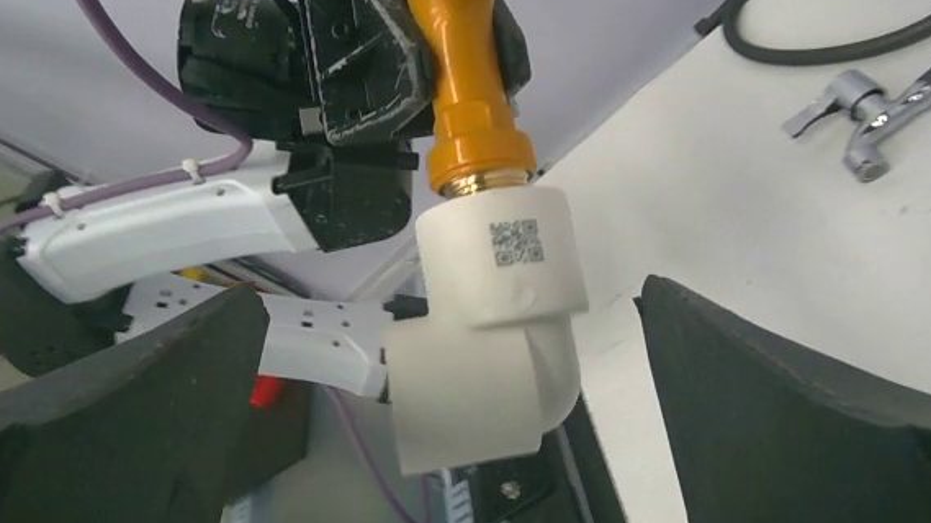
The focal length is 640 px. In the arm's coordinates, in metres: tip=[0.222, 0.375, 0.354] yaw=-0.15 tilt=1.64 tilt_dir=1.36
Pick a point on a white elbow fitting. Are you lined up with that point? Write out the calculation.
White elbow fitting: pixel (485, 379)
Spot straight below the gripper: (454, 292)
Offset right in the image: about 0.006 m
Offset up in the image: about -0.024 m
Image right, in the arm's axes = (cos(yaw), sin(yaw)) = (cos(-0.15), sin(-0.15)) = (0.989, -0.149)
Image up, in the arm's axes = (-sin(yaw), cos(yaw)) = (0.149, 0.989)
Move = offset right * image right + offset up * image up = 0.006 * (0.989, -0.149) + (-0.024) * (0.149, 0.989) = (0.002, -0.025) m
Goal = tip + move = (0.222, 0.375) + (0.002, -0.025) = (0.224, 0.350) m
Length of the move = sqrt(0.002^2 + (-0.025)^2) = 0.025 m
Lined up (within 0.02 m)? 0.025 >= 0.02, so no
